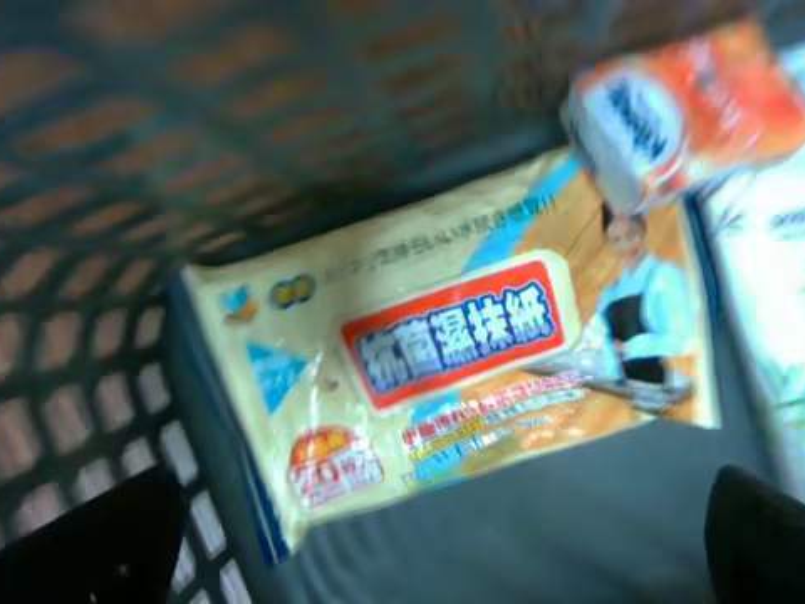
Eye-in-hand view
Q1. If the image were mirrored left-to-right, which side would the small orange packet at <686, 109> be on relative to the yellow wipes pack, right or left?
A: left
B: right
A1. A

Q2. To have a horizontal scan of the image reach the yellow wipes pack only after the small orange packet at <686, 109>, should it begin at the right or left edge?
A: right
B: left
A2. A

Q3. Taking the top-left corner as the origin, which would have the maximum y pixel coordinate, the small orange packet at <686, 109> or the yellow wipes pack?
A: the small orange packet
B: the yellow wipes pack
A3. B

